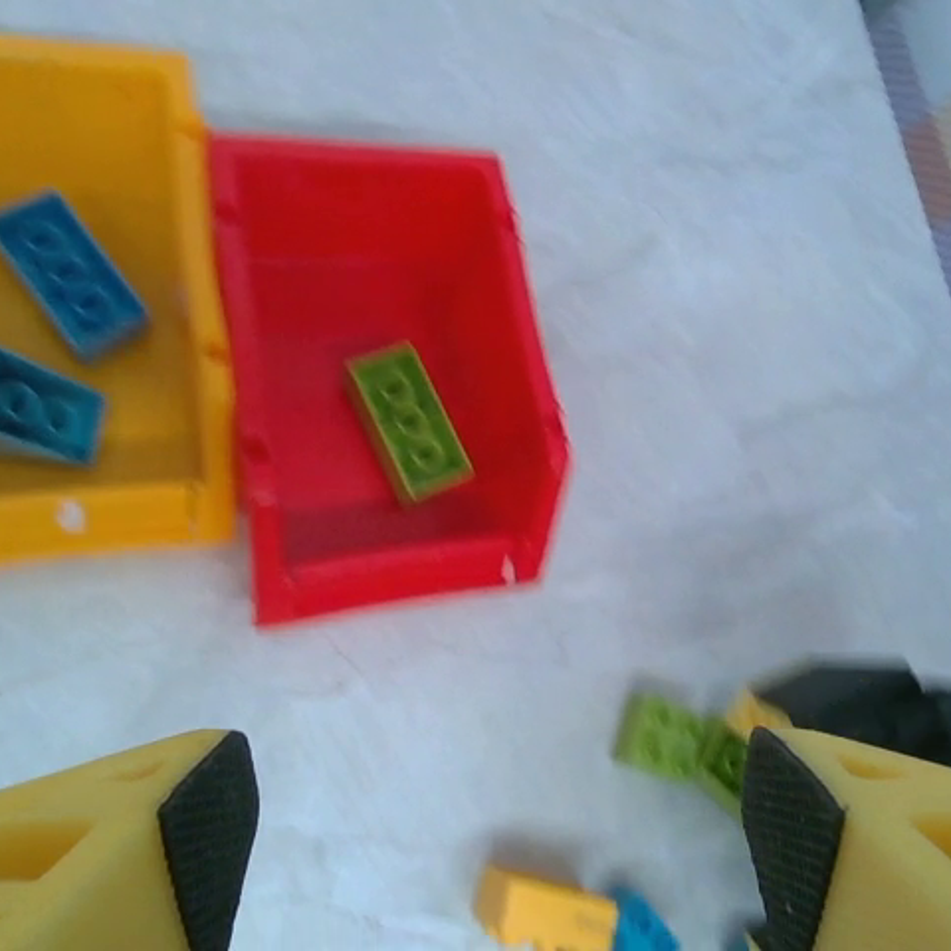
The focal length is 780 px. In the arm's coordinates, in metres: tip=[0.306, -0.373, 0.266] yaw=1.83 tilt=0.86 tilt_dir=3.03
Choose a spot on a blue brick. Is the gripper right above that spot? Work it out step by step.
Blue brick: at (40, 236)
Where the gripper would land: (259, 753)
Offset right in the picture ≈ -0.105 m
Offset up in the picture ≈ 0.194 m
Picture right, in the arm's axes = (cos(yaw), sin(yaw)) = (cos(1.83), sin(1.83)) = (-0.256, 0.967)
Picture up, in the arm's axes = (-sin(yaw), cos(yaw)) = (-0.967, -0.256)
Move = offset right · picture right + offset up · picture up = -0.105 · (-0.256, 0.967) + 0.194 · (-0.967, -0.256) = (-0.161, -0.151) m
Goal = tip + move = (0.306, -0.373) + (-0.161, -0.151) = (0.145, -0.524) m
Length of the move = √((-0.161)² + (-0.151)²) = 0.221 m
Lined up (within 0.02 m)? 0.221 ≥ 0.02, so no
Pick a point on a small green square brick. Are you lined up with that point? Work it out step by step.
Small green square brick: at (397, 401)
Where the gripper would land: (259, 753)
Offset right in the picture ≈ 0.043 m
Offset up in the picture ≈ 0.146 m
Picture right, in the arm's axes = (cos(yaw), sin(yaw)) = (cos(1.83), sin(1.83)) = (-0.256, 0.967)
Picture up, in the arm's axes = (-sin(yaw), cos(yaw)) = (-0.967, -0.256)
Move = offset right · picture right + offset up · picture up = 0.043 · (-0.256, 0.967) + 0.146 · (-0.967, -0.256) = (-0.152, 0.004) m
Goal = tip + move = (0.306, -0.373) + (-0.152, 0.004) = (0.154, -0.369) m
Length of the move = √((-0.152)² + 0.004²) = 0.152 m
Lined up (within 0.02 m)? 0.152 ≥ 0.02, so no
